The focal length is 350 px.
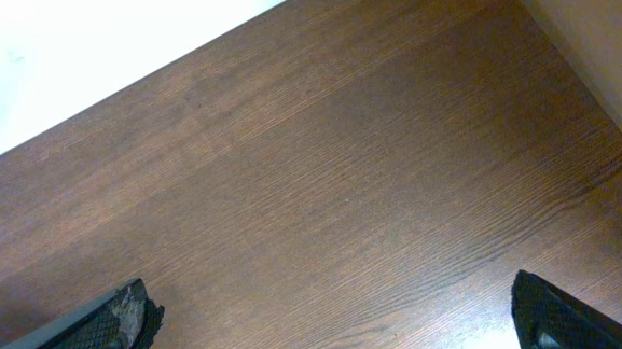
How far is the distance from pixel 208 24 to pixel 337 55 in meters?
0.17

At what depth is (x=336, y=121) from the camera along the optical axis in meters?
0.44

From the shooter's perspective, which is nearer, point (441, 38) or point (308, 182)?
point (308, 182)

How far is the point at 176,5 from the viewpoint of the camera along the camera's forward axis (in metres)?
0.39

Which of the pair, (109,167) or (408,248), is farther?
(109,167)

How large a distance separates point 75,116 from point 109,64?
96mm

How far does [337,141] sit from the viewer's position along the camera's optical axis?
43.6 centimetres

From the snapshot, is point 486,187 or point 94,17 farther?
point 486,187

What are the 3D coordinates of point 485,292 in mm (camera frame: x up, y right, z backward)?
(-136, 201, -399)

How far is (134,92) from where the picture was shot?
0.46 m

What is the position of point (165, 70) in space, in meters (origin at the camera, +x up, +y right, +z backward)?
(0.138, -0.192, -0.462)

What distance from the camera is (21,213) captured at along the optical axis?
435 millimetres

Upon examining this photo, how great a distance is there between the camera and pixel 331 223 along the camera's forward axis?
1.375 feet

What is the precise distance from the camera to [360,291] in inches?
15.91

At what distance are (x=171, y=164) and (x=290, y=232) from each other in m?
0.17

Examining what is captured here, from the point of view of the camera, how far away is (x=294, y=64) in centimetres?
45.7

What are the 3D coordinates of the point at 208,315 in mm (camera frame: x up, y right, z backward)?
(-162, -118, -406)

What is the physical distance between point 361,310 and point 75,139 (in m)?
0.41

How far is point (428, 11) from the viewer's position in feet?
1.52

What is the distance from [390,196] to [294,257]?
5.36 inches

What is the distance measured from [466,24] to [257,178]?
1.126 ft
